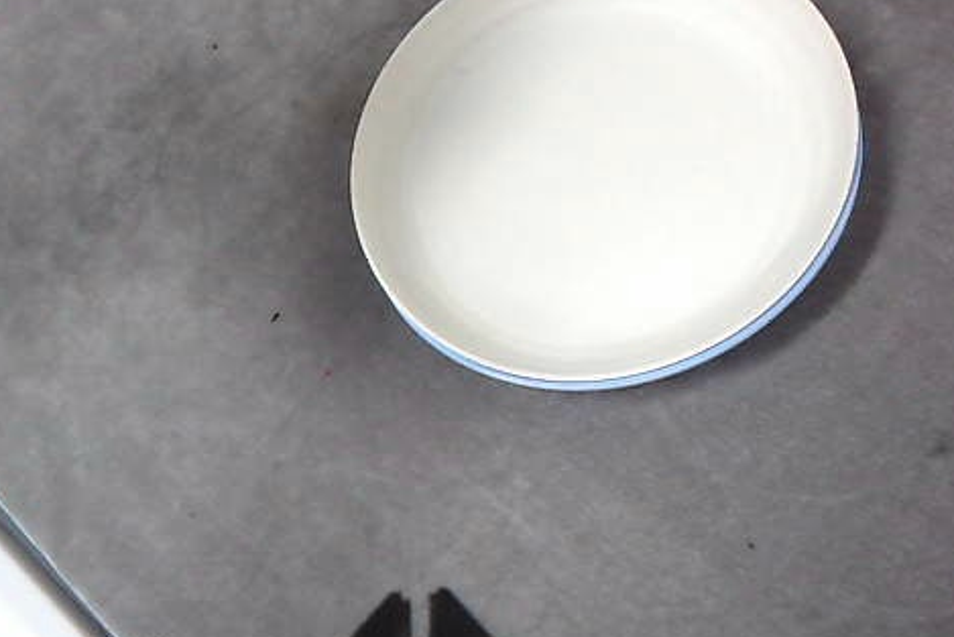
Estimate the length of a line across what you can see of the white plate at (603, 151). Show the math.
Actual size: about 19.9 cm
Edges: (361, 242), (851, 79)
Apparent size = sqrt((851 - 361)^2 + (242 - 79)^2) = 516 px
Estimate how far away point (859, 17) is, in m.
0.387
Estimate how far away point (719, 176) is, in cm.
37.2
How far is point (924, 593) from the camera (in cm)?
30.4
